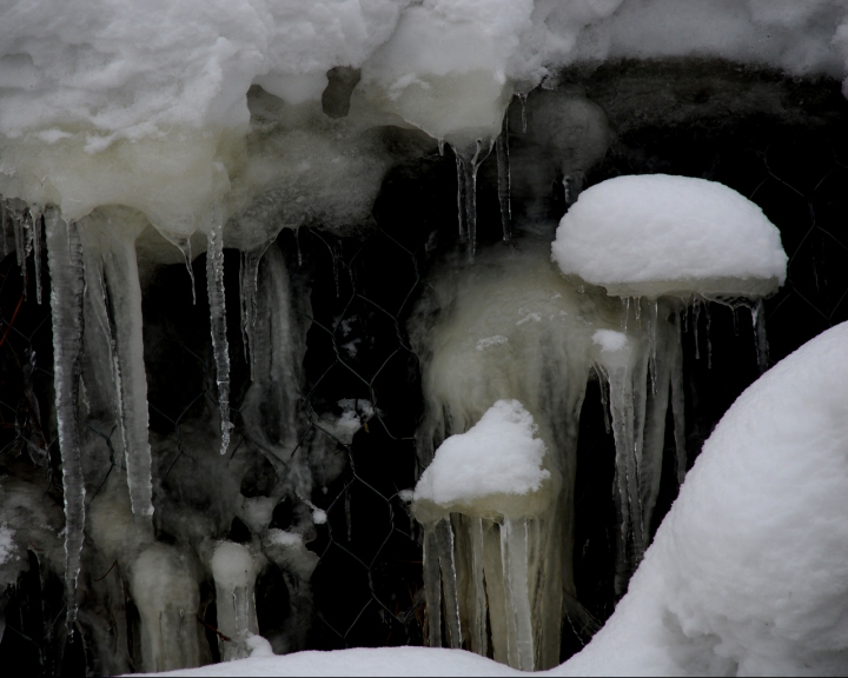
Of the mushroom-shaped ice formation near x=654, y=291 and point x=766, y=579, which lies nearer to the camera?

point x=766, y=579

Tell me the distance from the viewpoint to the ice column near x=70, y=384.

1.42 metres

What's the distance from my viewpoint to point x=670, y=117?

1.65 metres

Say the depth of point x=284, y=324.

1.68 metres

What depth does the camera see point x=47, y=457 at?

1.68 metres

